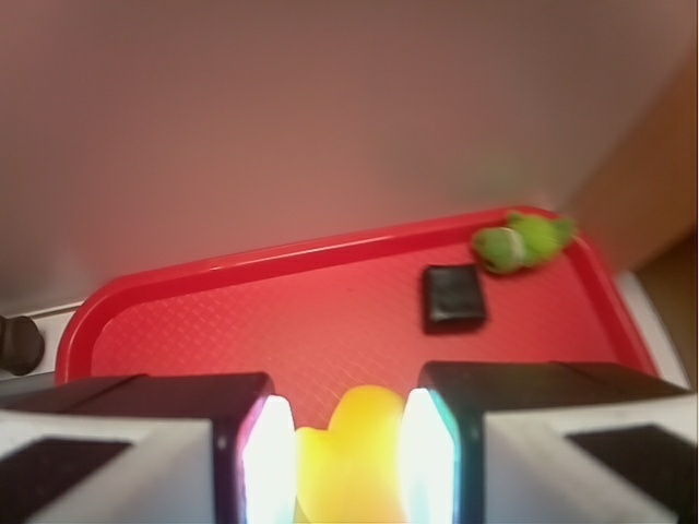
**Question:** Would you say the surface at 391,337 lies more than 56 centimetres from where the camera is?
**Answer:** no

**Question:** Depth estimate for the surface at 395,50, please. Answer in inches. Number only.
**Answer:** 6.8

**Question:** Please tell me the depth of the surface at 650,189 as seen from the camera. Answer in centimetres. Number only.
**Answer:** 24.0

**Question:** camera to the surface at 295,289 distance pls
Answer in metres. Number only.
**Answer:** 0.287

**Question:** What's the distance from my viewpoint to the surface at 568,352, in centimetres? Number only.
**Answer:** 26.5

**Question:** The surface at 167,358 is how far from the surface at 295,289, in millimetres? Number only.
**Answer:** 108

